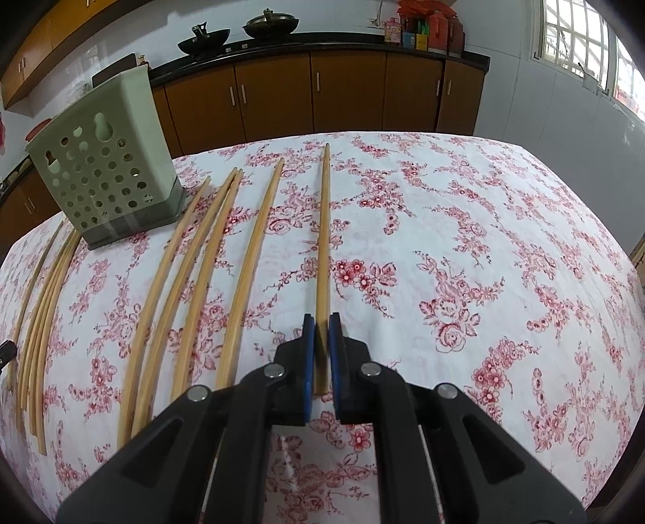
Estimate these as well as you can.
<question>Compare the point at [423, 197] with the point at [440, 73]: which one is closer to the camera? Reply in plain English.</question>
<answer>Out of the point at [423, 197] and the point at [440, 73], closest to the camera is the point at [423, 197].</answer>
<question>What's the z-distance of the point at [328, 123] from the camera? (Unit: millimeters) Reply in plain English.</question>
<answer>The camera sees the point at [328, 123] at a depth of 1233 mm.</answer>
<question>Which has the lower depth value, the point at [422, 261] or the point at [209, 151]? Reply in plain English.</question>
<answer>For the point at [422, 261] versus the point at [209, 151], closer to the camera is the point at [422, 261].</answer>
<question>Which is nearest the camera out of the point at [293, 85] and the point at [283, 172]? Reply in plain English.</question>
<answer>Comparing the point at [293, 85] with the point at [283, 172], the nearer to the camera is the point at [283, 172].</answer>
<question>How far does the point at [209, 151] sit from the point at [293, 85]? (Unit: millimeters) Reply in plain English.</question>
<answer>Straight-line distance, the point at [293, 85] to the point at [209, 151]: 1055 mm.</answer>
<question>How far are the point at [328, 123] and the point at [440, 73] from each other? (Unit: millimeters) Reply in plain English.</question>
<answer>The distance separating the point at [328, 123] and the point at [440, 73] is roughly 790 mm.</answer>
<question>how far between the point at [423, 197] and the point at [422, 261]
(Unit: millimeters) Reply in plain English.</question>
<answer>The straight-line distance between the point at [423, 197] and the point at [422, 261] is 82 mm.</answer>
